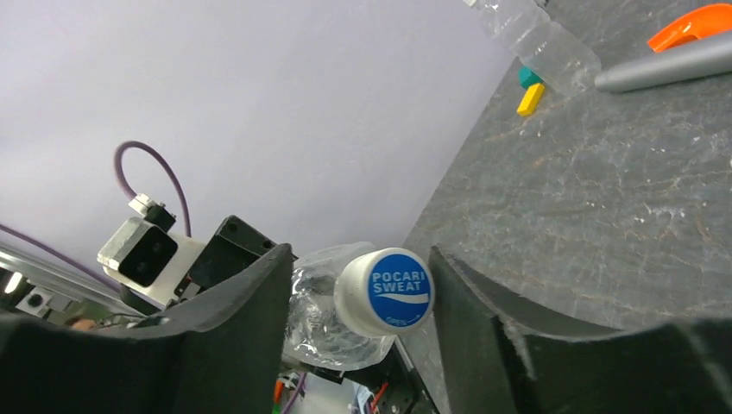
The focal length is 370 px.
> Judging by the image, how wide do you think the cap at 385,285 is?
35 millimeters or so.
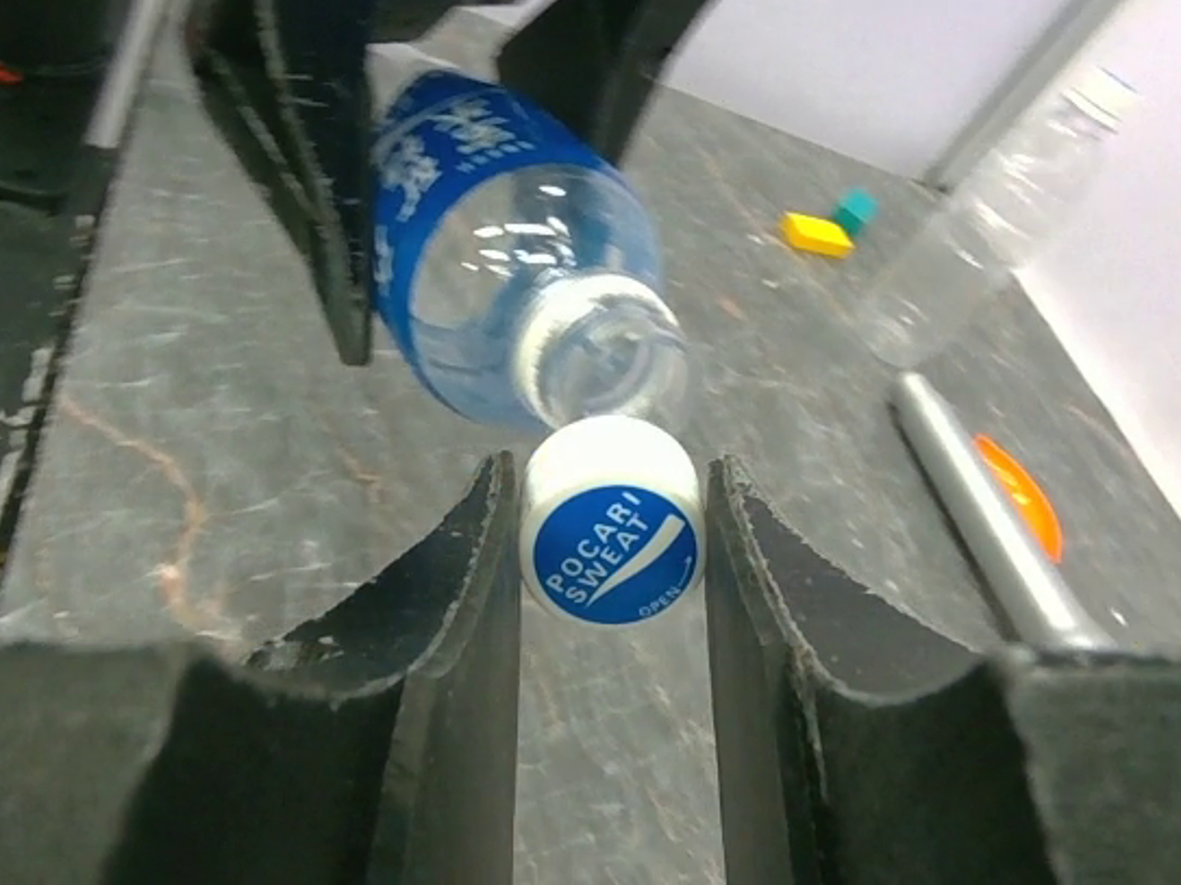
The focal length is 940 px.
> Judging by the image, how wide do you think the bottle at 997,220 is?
59 millimeters or so.
